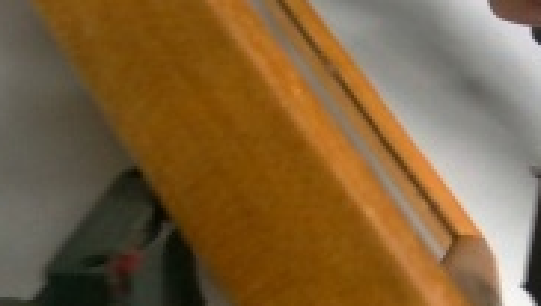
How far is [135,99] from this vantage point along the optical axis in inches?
3.34

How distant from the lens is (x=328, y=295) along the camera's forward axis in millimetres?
95

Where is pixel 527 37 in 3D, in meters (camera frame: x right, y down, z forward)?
(0.117, -0.052, 0.288)

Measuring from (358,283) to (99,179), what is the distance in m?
0.083

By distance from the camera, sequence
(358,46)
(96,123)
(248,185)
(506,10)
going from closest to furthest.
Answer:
1. (248,185)
2. (96,123)
3. (506,10)
4. (358,46)

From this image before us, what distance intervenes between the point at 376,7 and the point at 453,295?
17.1cm

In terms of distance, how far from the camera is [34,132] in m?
0.156

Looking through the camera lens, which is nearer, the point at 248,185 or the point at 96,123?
the point at 248,185

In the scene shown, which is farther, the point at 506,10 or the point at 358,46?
the point at 358,46

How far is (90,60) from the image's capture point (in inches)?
3.48

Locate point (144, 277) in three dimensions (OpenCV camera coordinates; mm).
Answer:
(-14, 15, 75)

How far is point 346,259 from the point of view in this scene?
0.310ft

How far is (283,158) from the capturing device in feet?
0.264

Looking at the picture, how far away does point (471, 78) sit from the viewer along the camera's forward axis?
0.821 ft

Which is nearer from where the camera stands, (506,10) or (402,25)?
(506,10)

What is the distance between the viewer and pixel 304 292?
0.096 meters

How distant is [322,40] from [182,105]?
0.074 metres

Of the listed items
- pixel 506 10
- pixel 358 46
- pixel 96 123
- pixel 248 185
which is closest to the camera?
pixel 248 185

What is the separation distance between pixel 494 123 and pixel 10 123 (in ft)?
0.560

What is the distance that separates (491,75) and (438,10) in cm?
3.5

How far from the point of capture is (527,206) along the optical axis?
22.5cm

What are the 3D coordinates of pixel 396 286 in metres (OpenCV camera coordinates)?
(0.019, 0.020, 0.093)

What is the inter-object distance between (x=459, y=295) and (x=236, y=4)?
54mm
